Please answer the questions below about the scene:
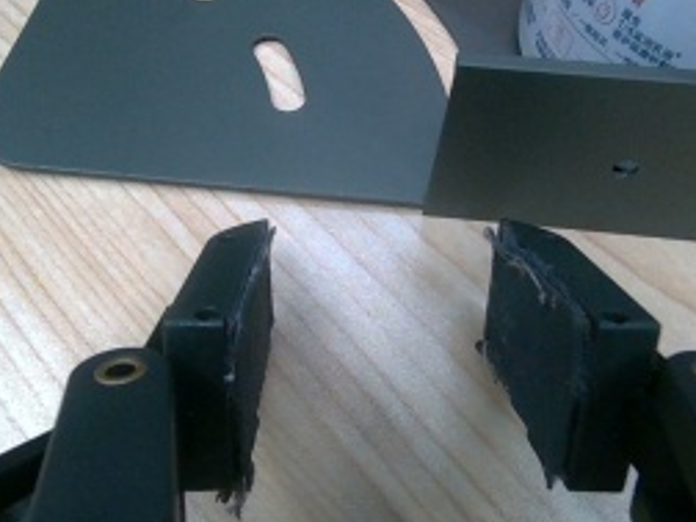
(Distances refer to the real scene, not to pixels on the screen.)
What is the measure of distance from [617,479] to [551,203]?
46 millimetres

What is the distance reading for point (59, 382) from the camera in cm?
10.5

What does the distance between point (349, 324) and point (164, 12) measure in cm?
9.8

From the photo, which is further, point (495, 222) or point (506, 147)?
point (495, 222)

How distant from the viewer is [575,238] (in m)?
0.109

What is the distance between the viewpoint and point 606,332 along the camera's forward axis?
6.6 centimetres

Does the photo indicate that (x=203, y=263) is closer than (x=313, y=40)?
Yes

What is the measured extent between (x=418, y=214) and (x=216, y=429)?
6.9 centimetres

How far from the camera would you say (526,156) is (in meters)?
0.093

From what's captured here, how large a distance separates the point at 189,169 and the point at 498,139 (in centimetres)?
6.7

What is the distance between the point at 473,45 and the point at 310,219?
64mm

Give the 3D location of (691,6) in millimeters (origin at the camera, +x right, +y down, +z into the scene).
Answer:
(54, -40, 94)

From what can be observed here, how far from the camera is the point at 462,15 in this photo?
0.500 feet

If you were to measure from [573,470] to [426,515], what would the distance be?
1.25 inches

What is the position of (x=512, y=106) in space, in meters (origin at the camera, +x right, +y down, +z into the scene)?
(0.025, -0.024, 0.093)

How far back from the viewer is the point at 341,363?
10.8 centimetres

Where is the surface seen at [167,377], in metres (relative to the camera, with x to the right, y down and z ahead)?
(-0.019, 0.012, 0.064)

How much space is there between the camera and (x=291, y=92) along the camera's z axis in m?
0.138

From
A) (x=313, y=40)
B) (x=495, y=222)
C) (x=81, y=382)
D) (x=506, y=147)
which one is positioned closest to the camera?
(x=81, y=382)

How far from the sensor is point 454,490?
99 millimetres

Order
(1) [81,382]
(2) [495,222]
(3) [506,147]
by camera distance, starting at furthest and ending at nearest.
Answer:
(2) [495,222] > (3) [506,147] > (1) [81,382]

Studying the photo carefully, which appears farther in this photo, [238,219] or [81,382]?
[238,219]

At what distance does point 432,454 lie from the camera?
10.1 cm
